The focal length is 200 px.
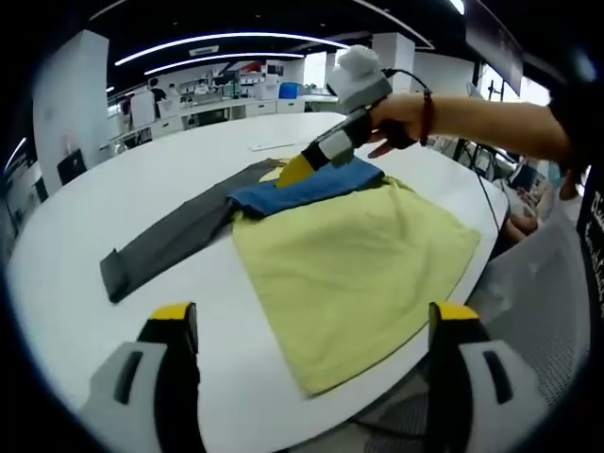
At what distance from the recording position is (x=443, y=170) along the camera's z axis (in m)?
0.530

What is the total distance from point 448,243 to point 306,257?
0.228m

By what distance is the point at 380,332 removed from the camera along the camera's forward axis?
16.2 cm

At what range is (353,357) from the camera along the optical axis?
143 millimetres

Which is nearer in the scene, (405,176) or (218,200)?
(218,200)

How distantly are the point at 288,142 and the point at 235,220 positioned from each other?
0.405 metres

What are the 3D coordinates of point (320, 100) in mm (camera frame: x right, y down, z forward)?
(142, -1781, 2505)

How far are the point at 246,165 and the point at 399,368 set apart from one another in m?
0.478

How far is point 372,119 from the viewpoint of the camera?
0.668 ft

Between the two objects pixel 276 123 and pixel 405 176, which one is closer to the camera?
pixel 405 176

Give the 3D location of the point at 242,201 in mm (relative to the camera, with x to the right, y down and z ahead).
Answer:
(-105, -33, 291)

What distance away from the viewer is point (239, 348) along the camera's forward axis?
145 mm

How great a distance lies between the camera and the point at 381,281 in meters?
0.210

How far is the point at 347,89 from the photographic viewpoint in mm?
193

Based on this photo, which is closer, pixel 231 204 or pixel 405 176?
pixel 231 204

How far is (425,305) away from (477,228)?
0.250 meters

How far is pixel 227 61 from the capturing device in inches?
163.14
